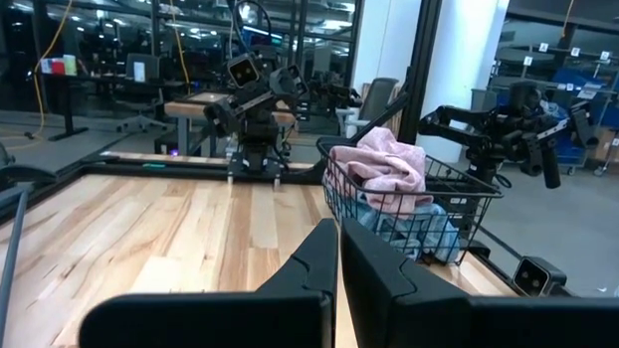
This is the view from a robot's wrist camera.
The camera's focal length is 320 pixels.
In this image, the depth of the spot at (x=494, y=178) is roughly 33.8in.
The distance separating the spot at (x=494, y=178) and the spot at (x=398, y=152) is roughly 15.2in.
In camera coordinates, the spot at (x=352, y=256) has a depth of 3.3in.
The spot at (x=377, y=130) and the spot at (x=352, y=256) sit about 23.8in from each other.
